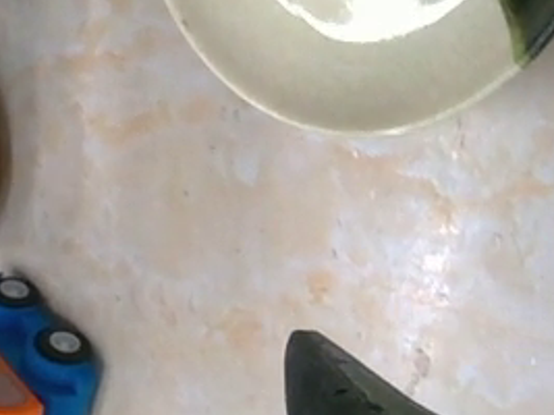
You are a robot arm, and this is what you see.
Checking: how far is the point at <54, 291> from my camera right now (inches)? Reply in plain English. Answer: From the viewpoint of this photo, the point at <54, 291> is 18.0 in away.
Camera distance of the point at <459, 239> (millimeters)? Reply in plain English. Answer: The distance between the lens and the point at <459, 239> is 299 mm.
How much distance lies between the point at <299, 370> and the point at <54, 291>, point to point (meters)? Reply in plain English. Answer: The vector from the point at <299, 370> to the point at <54, 291> has a length of 0.344 m.
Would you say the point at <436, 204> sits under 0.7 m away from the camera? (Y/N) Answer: Y
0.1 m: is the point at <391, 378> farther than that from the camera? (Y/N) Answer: Y
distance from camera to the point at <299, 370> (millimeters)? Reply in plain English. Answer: The z-distance from the camera to the point at <299, 370> is 136 mm.
